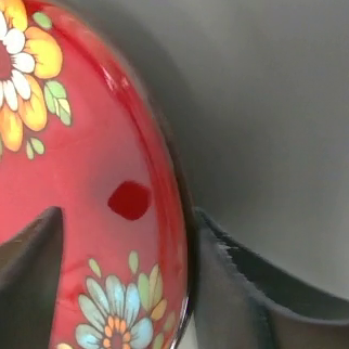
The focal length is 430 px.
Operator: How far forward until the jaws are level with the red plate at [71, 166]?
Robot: 22 millimeters.
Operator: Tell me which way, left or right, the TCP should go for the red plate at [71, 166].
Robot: Left.
